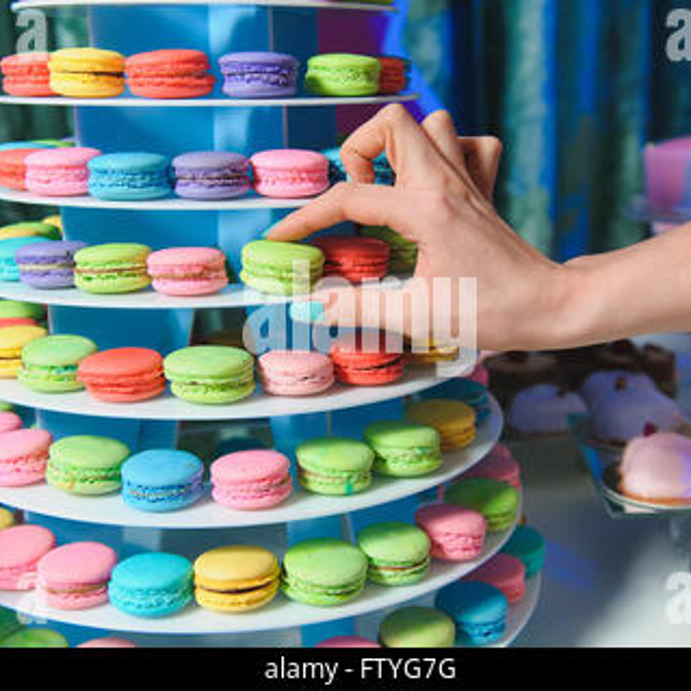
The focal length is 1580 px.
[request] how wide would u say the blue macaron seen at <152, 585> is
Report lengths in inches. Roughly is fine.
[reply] Around 2 inches across.
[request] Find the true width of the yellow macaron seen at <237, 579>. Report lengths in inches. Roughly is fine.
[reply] Maybe 2 inches.
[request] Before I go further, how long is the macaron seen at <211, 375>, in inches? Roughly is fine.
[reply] Maybe 2 inches.
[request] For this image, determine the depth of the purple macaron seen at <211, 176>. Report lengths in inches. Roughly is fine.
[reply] About 34 inches from the camera.
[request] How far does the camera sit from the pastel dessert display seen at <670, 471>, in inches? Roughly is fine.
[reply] Looks like 41 inches.
